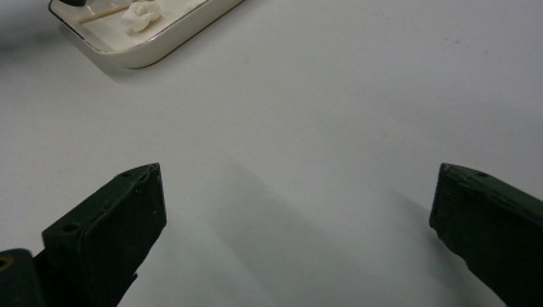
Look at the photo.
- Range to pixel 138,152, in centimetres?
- About 14.6cm from the camera.
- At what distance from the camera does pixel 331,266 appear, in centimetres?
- It's 9.9cm away.
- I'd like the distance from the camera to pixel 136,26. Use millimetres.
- Estimated at 204mm.
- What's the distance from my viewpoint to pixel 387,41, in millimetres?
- Maybe 157mm.
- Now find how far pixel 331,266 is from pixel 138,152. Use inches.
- Roughly 4.3in.
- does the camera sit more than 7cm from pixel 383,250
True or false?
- True.
